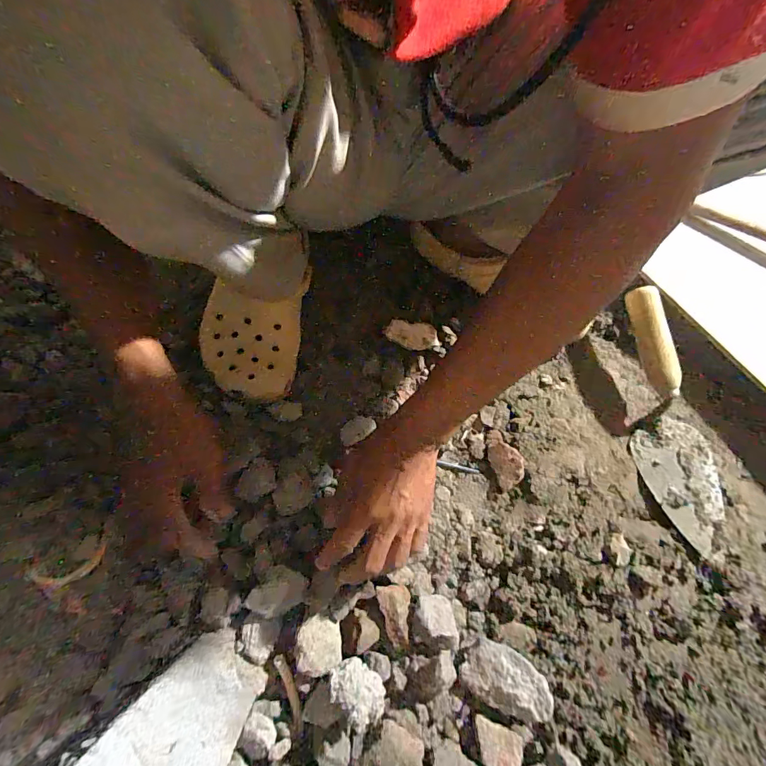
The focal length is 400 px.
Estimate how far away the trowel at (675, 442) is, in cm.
48.2
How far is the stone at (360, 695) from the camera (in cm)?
36.6
